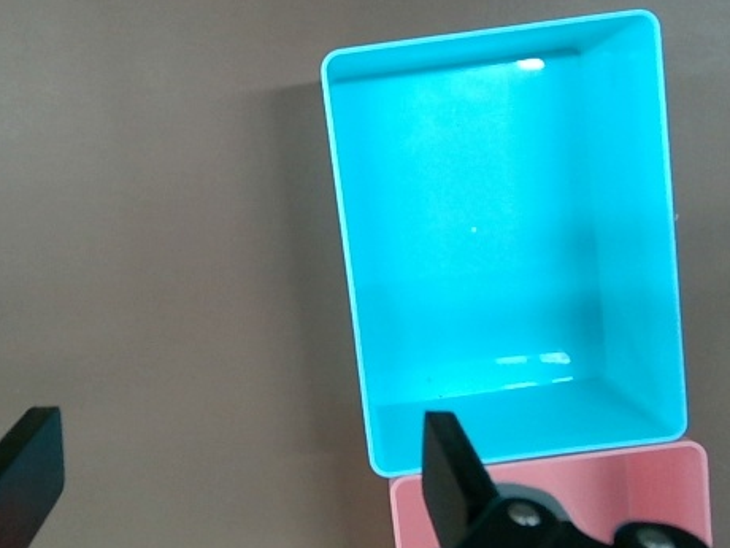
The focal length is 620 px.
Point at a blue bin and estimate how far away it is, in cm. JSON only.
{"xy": [502, 158], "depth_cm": 53.7}
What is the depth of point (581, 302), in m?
0.548
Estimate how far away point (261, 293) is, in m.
0.549
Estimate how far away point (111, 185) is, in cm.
54.1
